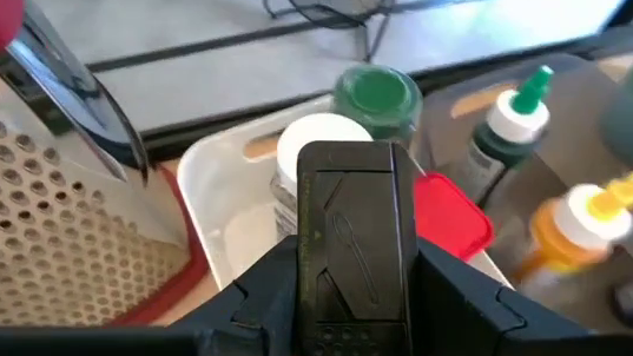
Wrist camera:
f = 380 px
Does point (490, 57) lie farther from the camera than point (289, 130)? yes
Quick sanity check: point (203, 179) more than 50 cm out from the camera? no
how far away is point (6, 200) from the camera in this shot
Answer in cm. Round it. 14 cm
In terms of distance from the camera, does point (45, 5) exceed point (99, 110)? yes
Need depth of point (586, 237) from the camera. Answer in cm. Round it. 17 cm
